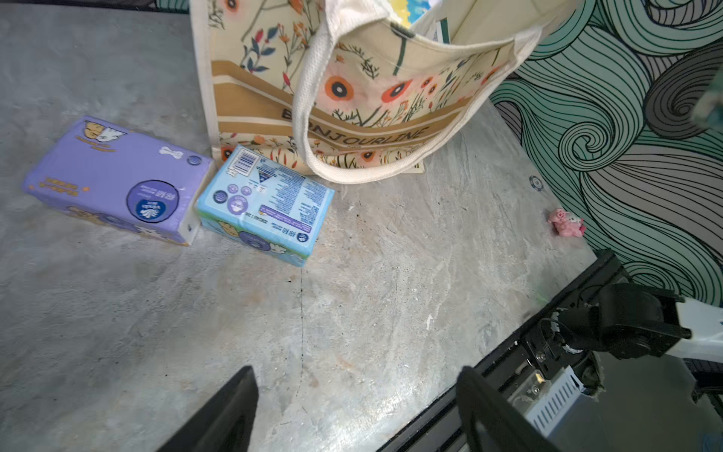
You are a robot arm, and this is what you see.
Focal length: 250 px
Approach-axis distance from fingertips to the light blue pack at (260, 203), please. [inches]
8.8 inches
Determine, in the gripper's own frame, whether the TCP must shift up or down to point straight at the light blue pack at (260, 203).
down
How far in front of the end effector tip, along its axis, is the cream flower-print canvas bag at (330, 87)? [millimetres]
214 millimetres
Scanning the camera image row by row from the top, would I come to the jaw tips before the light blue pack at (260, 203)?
no
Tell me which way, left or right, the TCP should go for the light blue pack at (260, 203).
left
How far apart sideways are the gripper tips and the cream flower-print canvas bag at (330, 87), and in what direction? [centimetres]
left by 2.5 centimetres
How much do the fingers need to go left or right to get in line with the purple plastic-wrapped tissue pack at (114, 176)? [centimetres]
left by 25.5 centimetres
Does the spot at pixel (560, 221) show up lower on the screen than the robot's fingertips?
no
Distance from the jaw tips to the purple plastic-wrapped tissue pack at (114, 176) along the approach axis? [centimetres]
20.0 centimetres
